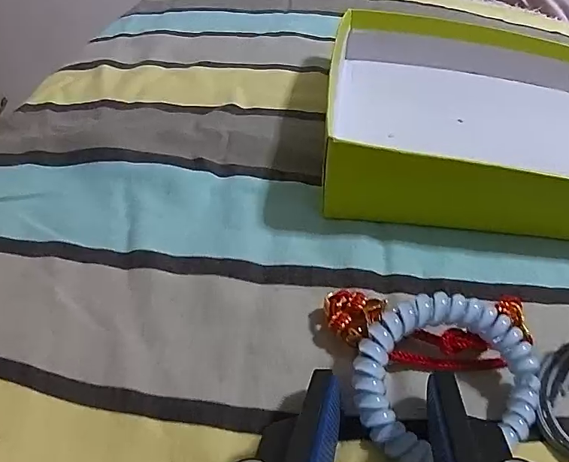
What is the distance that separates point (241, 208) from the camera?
0.587ft

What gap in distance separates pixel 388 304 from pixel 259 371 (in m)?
0.047

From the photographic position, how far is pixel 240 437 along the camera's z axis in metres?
0.117

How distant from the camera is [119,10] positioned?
3.605 ft

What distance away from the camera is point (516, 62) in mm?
255

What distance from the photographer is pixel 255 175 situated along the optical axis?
193mm

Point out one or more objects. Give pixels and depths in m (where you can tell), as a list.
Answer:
- green box (543, 200): 0.150 m
- blue coil hair tie (373, 379)

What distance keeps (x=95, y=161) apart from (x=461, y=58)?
219 mm

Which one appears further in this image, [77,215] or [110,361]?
[77,215]

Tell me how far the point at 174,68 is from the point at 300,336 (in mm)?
198

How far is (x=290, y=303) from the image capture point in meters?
0.148

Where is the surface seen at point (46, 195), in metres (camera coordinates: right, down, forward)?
(-0.109, -0.017, 0.189)

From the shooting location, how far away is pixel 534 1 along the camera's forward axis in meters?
0.526

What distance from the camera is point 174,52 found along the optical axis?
287 millimetres

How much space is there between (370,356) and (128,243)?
0.099 metres

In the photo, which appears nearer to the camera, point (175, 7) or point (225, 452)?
point (225, 452)

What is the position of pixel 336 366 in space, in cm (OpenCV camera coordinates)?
(1.5, 4.0, 13.2)

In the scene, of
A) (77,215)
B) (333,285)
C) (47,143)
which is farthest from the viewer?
(47,143)
